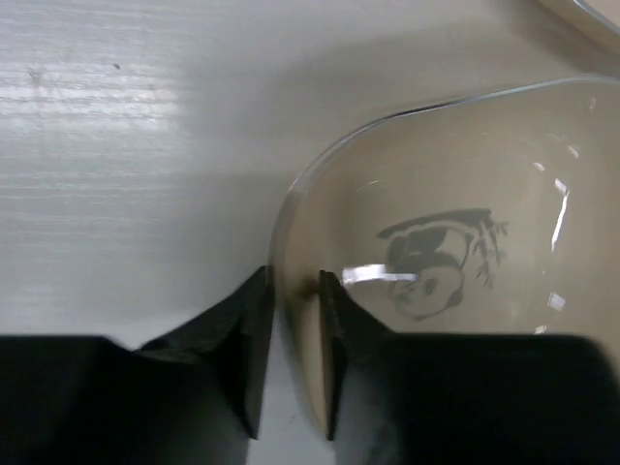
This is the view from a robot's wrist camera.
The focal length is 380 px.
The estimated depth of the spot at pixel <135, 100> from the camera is 126 mm.
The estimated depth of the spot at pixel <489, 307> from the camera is 180 mm.
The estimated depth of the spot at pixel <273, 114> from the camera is 136 mm.
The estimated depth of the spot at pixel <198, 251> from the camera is 146 mm.
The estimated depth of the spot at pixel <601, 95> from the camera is 156 mm.
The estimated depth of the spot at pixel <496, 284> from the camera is 177 mm.
